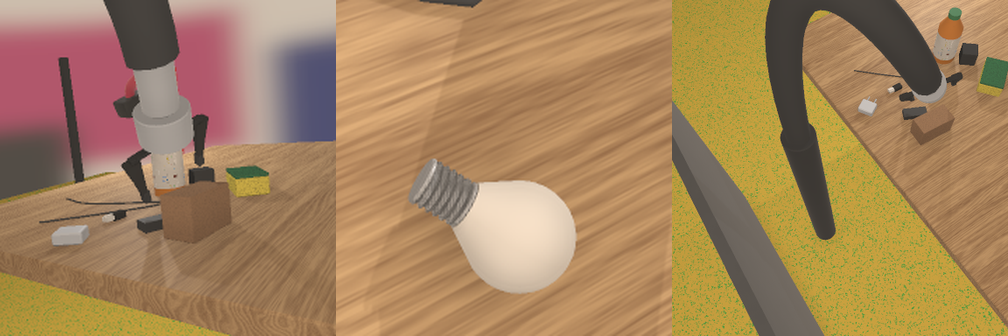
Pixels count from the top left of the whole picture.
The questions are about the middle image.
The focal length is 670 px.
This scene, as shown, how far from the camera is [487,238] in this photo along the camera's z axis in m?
0.15

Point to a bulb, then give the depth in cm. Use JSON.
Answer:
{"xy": [501, 226], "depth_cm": 14.8}

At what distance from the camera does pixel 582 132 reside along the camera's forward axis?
18.9 cm

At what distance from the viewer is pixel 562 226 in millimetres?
152

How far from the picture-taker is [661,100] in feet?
0.66

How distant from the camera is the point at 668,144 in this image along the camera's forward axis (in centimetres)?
20.1
